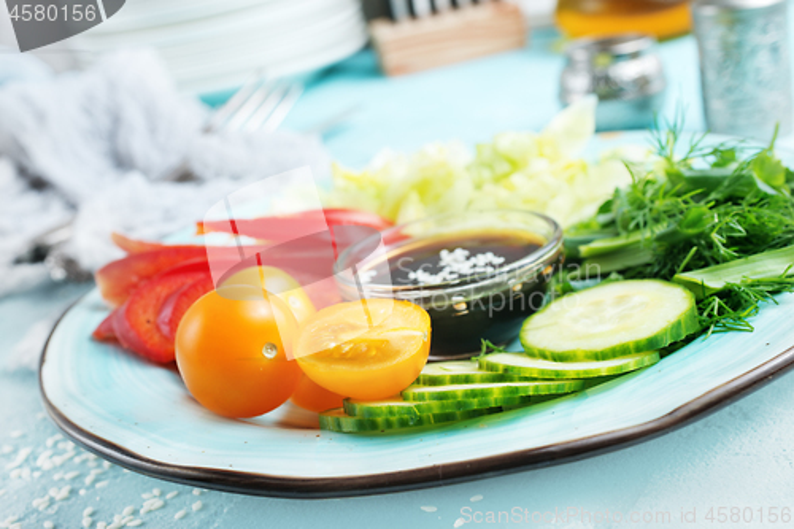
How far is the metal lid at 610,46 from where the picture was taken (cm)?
about 46.1cm
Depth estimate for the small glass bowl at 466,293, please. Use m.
about 0.292m
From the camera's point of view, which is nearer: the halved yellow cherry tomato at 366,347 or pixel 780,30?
the halved yellow cherry tomato at 366,347
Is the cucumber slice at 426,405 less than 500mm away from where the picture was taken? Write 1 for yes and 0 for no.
1
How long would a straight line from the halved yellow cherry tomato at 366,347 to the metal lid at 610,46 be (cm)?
about 25.4cm
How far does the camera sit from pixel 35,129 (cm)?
about 43.8cm
